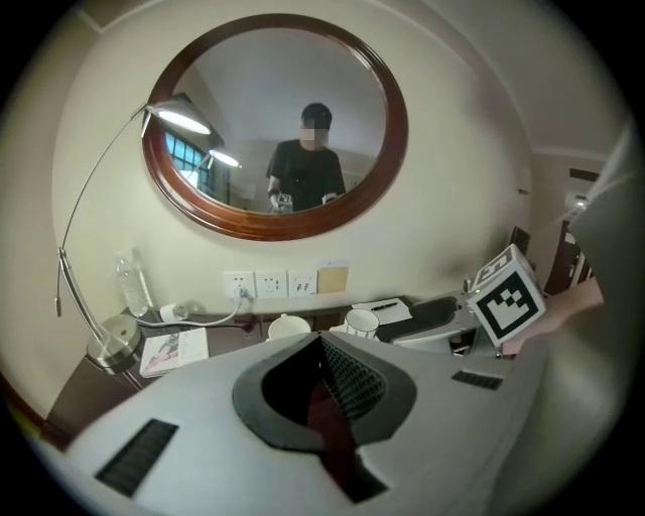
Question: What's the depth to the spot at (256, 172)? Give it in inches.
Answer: Around 13.1 inches.

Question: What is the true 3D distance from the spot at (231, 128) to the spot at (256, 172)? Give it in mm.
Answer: I'd say 140 millimetres.

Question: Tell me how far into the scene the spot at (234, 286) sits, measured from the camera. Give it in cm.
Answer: Close to 41.1 centimetres.

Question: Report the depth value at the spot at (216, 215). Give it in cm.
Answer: Depth: 32.7 centimetres.

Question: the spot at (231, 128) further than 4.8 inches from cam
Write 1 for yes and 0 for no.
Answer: 1

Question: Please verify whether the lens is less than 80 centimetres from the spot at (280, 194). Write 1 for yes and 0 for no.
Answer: 1

